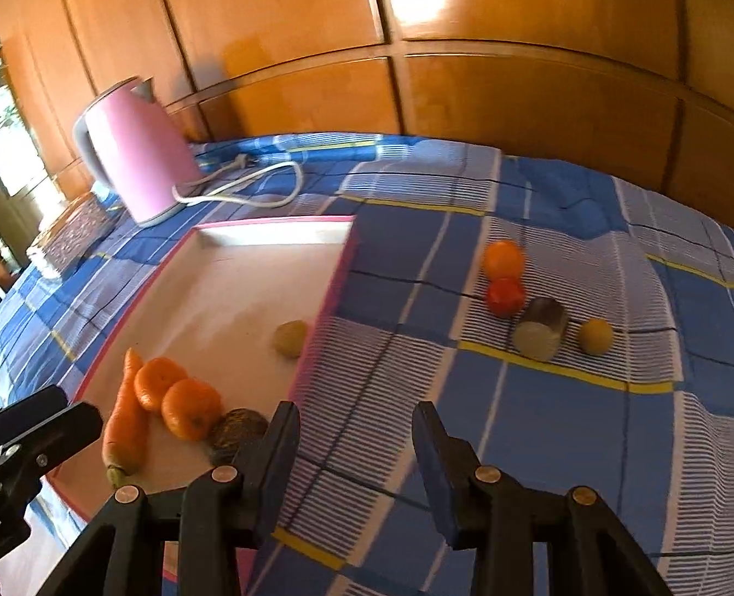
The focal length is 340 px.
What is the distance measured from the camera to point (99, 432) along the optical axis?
104 millimetres

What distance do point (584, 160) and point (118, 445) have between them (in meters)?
0.56

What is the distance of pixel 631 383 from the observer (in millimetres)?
171

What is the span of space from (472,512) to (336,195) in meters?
0.36

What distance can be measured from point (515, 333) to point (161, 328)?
292 millimetres

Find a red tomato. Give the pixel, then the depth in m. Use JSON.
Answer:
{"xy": [505, 297], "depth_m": 0.220}

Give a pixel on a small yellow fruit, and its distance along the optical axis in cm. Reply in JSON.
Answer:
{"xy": [596, 336], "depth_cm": 18.5}

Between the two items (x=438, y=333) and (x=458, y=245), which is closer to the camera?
(x=438, y=333)

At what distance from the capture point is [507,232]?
11.41 inches

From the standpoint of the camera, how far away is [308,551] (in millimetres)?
134

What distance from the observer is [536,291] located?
0.789 ft

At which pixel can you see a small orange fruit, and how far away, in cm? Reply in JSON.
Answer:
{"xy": [503, 259], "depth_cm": 23.7}

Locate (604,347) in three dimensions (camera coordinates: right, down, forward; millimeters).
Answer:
(160, 30, 184)

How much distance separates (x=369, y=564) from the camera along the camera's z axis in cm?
12.7

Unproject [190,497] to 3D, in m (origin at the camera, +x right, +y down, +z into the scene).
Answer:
(-0.041, 0.045, 0.060)

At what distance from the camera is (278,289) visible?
0.913 ft

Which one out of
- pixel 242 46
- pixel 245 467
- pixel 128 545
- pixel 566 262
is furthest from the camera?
pixel 242 46

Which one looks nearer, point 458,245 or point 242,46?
point 458,245

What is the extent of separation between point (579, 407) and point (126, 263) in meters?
0.53

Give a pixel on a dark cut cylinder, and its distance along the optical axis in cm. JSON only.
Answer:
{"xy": [541, 329], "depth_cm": 18.4}

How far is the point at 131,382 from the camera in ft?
0.66
